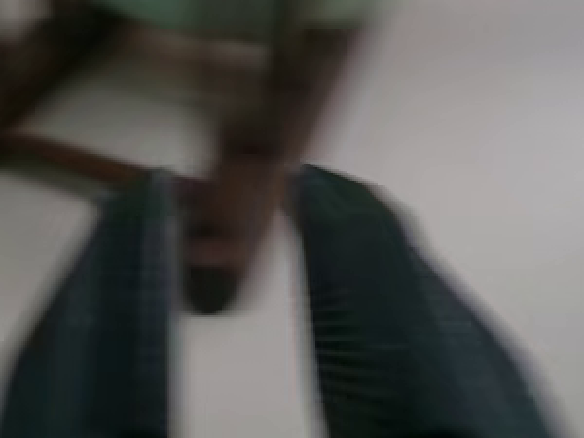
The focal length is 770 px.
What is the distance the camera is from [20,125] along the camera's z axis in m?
0.274

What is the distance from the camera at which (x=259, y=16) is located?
0.240 metres

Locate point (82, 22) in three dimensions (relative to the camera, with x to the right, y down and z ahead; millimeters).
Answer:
(-84, -80, 298)

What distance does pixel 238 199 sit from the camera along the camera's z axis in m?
0.222

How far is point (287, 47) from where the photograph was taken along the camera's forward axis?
0.792 feet

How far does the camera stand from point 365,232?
83 mm

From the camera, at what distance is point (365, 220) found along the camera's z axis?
8.5 centimetres

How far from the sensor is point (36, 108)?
28.2 centimetres

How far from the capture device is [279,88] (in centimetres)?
25.6

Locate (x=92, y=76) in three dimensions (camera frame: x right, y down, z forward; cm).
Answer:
(-8.0, -5.7, 29.8)

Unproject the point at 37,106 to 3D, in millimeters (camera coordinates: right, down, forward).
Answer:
(-97, -43, 283)

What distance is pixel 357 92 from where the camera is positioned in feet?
0.980
